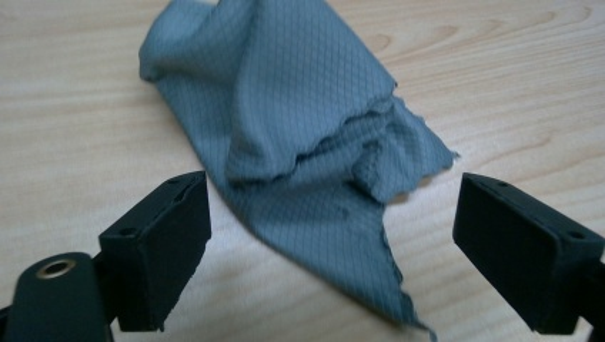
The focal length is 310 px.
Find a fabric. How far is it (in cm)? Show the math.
Pixel: (311, 144)
Endpoints: (236, 213), (393, 89)
Size in pixels = √((393 - 236)² + (213 - 89)²) = 200 px
Physical size ≈ 8.2 cm
Distance = focal length · physical size / size in pixels = 310 · 8.2 / 200 = 12.7 cm
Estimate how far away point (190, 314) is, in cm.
10.6
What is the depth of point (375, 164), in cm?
12.9
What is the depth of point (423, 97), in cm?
16.7
